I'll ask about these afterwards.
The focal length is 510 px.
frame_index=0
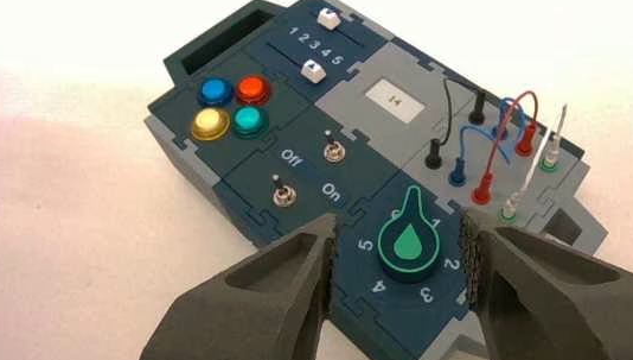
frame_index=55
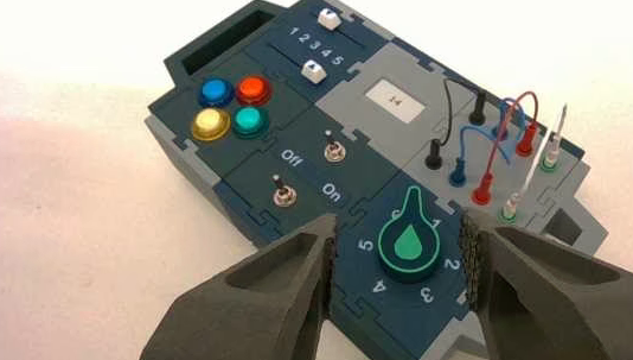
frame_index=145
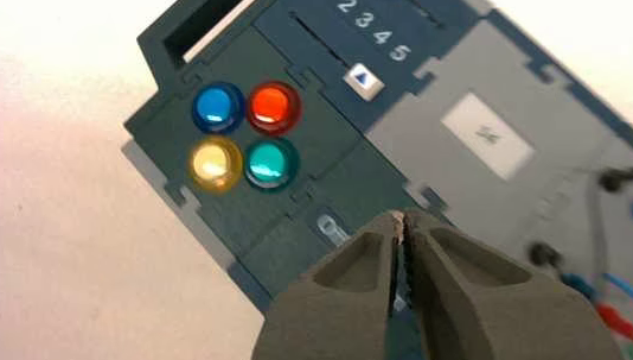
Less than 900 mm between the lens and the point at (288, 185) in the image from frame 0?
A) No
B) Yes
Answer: B
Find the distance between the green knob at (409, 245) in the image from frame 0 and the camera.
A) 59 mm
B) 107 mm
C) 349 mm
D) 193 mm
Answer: C
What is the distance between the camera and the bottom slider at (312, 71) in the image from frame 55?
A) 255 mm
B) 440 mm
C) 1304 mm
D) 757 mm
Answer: B
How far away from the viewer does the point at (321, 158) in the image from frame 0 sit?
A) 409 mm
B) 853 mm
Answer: A
